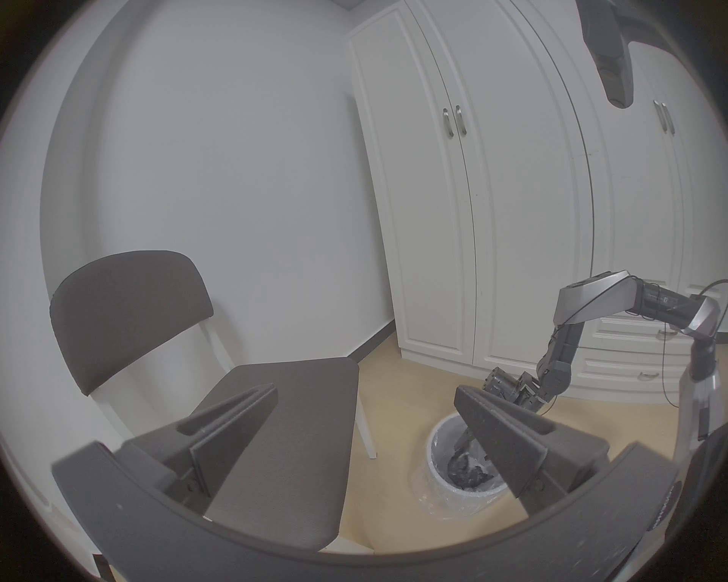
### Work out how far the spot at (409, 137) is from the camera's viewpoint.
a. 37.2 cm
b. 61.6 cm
b. 61.6 cm

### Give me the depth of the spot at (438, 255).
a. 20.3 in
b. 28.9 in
b. 28.9 in

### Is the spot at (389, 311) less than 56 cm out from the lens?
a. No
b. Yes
a. No

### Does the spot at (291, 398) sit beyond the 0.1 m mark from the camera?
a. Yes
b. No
a. Yes

